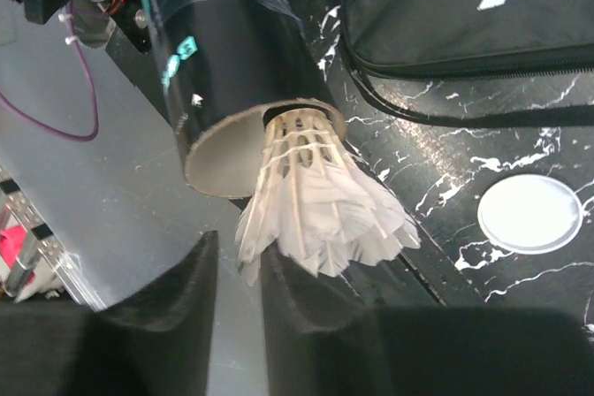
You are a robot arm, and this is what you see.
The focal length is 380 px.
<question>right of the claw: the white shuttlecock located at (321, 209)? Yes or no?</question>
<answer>Yes</answer>
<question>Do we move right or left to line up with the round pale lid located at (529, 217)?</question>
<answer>Pretty sure it's right.</answer>
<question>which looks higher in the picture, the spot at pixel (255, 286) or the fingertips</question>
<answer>In the picture, the fingertips appear higher than the spot at pixel (255, 286).</answer>
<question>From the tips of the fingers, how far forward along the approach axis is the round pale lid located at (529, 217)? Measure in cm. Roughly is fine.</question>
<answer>10 cm along the approach axis.</answer>
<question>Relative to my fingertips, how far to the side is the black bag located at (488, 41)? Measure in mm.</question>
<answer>175 mm right to line up with the black bag located at (488, 41).</answer>
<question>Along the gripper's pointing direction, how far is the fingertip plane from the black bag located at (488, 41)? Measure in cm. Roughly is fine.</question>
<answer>Roughly 17 cm.</answer>
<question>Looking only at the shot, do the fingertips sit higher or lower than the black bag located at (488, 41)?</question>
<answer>In the shot, the fingertips appear lower than the black bag located at (488, 41).</answer>
